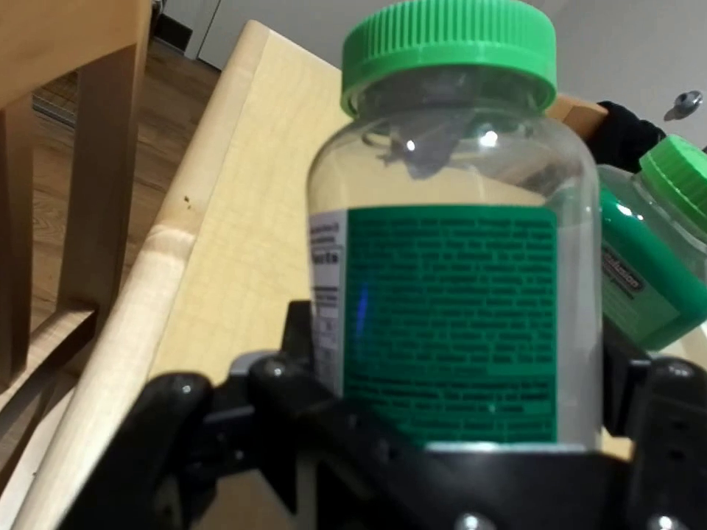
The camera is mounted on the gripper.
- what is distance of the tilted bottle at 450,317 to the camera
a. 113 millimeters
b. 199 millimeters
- a.
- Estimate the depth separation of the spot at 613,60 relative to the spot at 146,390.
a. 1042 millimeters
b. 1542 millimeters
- b.
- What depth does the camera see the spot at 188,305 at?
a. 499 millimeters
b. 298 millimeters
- b.
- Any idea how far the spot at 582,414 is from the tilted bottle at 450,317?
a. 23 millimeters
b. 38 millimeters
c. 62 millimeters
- b.
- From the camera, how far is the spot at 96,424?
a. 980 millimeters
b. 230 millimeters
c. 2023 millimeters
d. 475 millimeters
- b.
